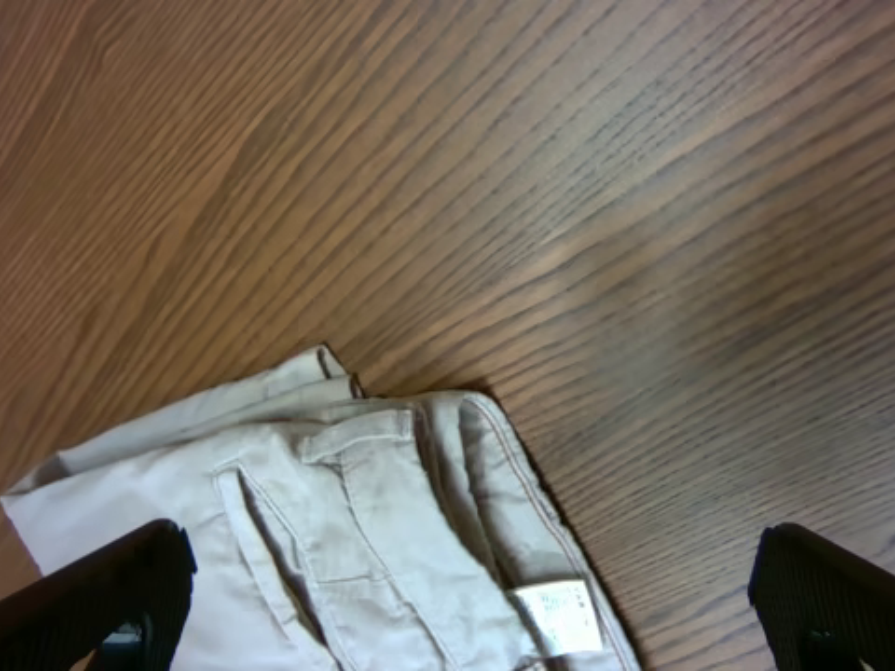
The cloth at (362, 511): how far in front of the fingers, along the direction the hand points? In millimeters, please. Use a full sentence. To be level with the cloth at (362, 511), the gripper must still advance 134 millimeters.
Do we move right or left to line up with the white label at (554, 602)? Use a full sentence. Compared with the jaws, the white label at (554, 602) is off to the right.
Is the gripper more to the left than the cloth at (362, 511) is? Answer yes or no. No
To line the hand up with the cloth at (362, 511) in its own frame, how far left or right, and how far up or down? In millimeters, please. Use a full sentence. To line the gripper up with the cloth at (362, 511) in its own frame, it should move 48 millimeters left and 108 millimeters down.
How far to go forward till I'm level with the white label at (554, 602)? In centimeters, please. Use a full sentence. Counting only the direction the gripper points, the white label at (554, 602) is ahead of the jaw tips by 12.7 centimeters.
